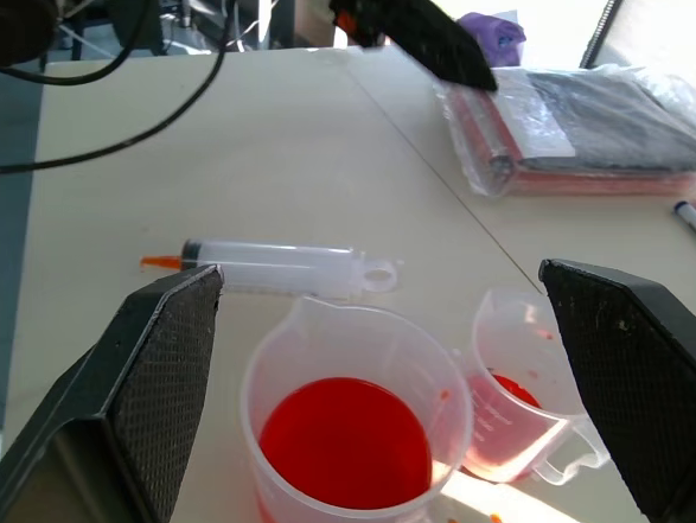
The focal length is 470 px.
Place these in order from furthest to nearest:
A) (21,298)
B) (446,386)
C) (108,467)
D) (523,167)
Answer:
(523,167), (21,298), (446,386), (108,467)

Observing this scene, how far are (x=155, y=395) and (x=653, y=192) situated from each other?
23.45 inches

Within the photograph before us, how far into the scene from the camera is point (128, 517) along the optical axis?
0.062 meters

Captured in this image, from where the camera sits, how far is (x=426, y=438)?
0.237m

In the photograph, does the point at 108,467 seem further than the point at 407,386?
No

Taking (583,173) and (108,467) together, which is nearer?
(108,467)

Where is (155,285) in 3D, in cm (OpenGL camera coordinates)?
(-3.4, -0.4, -8.2)

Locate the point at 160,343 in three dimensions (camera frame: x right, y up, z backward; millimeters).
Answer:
(-28, -12, -68)

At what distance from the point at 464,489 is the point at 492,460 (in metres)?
0.032

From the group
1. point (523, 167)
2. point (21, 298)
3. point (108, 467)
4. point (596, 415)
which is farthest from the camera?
point (523, 167)

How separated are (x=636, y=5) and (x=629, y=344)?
1135 mm

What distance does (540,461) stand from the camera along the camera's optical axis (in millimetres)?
267

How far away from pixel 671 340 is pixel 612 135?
509 millimetres

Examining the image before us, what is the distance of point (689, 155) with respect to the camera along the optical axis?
19.38 inches

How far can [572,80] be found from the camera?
53.3 cm

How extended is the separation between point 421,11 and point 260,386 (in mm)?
216

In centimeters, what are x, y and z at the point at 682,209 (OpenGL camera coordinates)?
(36.8, 5.8, -50.7)

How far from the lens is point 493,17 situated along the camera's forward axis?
63.1 cm

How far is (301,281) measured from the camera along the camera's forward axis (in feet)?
1.190

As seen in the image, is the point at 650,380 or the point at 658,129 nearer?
the point at 650,380

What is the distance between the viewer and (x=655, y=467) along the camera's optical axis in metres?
0.068

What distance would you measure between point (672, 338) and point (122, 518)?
0.078m

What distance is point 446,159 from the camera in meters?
0.540
